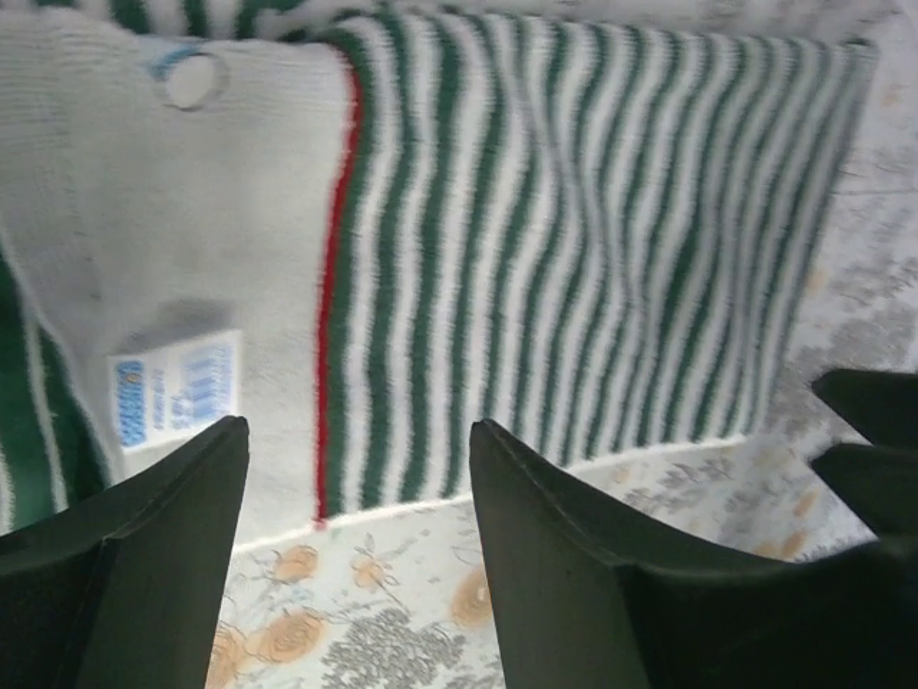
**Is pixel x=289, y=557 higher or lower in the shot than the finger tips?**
lower

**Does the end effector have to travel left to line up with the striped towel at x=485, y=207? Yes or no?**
no

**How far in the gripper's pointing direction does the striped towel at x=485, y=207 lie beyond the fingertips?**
0.109 m

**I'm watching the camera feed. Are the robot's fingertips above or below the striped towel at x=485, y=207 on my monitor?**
below

